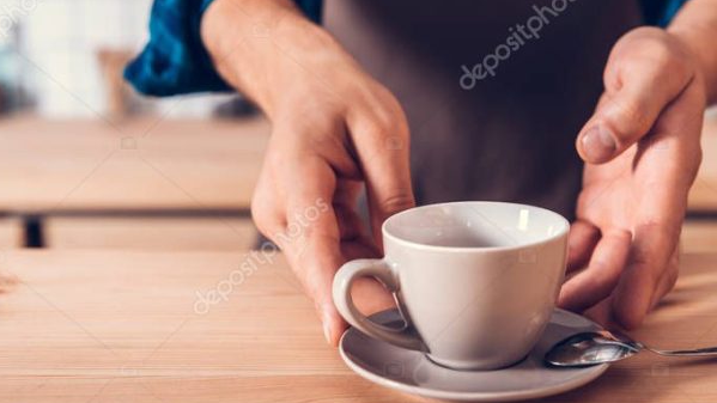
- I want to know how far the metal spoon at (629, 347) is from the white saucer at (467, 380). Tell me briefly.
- Just about 7.9cm.
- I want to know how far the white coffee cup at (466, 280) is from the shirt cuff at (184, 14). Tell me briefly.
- Just about 39.4cm.
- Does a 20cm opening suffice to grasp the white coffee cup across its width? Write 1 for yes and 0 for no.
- 1
